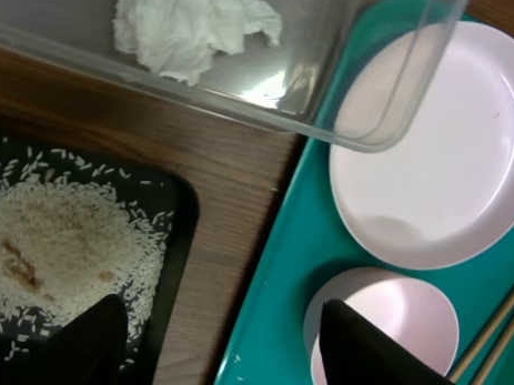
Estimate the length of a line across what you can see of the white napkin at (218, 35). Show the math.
Physical span ≈ 10.2 cm
Edge pixels: (116, 35), (279, 35)
Span in the image = 279 − 116 = 163 px
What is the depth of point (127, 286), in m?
0.268
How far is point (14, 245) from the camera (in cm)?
24.5
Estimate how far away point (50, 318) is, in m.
0.263
